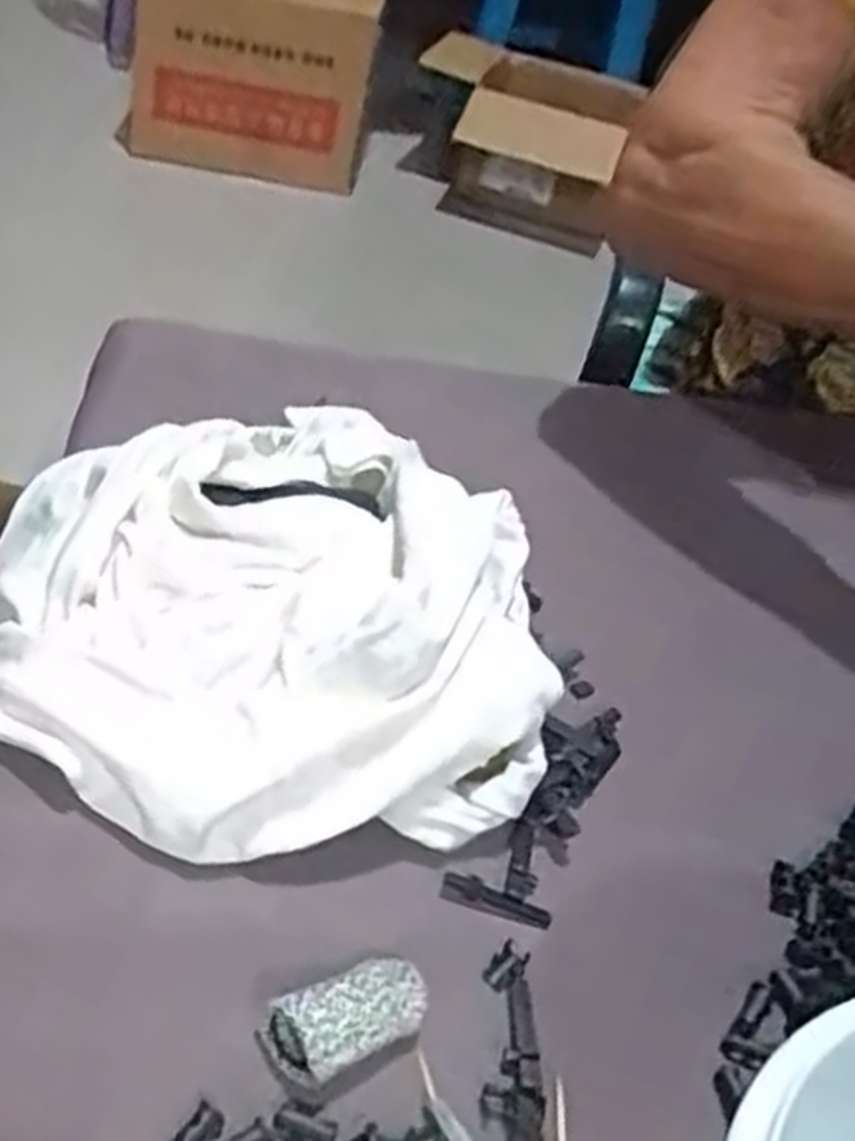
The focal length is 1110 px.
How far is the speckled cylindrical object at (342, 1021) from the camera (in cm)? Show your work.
Opposite edges: (267, 1058), (425, 983)
Real size ≈ 5.0 cm
Size in the image = √((425 − 267)² + (1058 − 983)²) = 175 px
Depth = focal length × real size ÷ size in the image = 1110 × 5.0 ÷ 175 = 31.7 cm
